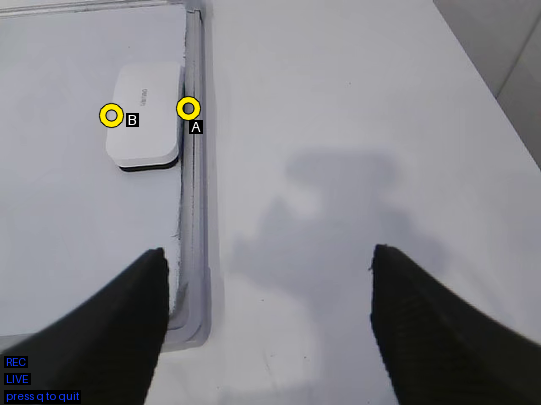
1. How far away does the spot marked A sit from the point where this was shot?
About 42.4cm
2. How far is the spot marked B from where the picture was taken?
About 37.9cm
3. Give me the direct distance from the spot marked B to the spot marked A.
About 7.7cm
